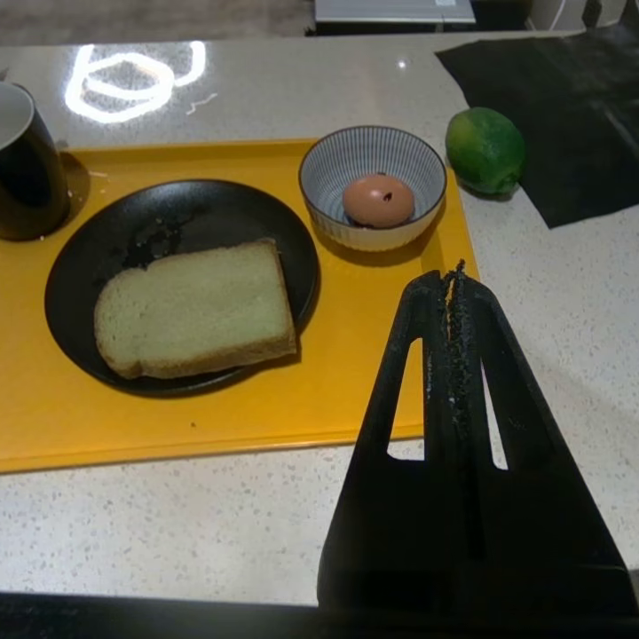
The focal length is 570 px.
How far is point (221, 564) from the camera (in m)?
0.344
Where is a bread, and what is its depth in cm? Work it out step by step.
Location: (193, 318)
Endpoints: (95, 329), (286, 298)
Apparent size = √((286 − 95)² + (329 − 298)²) = 193 px
Actual size ≈ 13.5 cm
Depth = focal length × actual size ÷ apparent size = 570 × 13.5 ÷ 193 = 39.9 cm
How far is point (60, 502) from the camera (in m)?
0.360
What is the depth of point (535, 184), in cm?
54.0
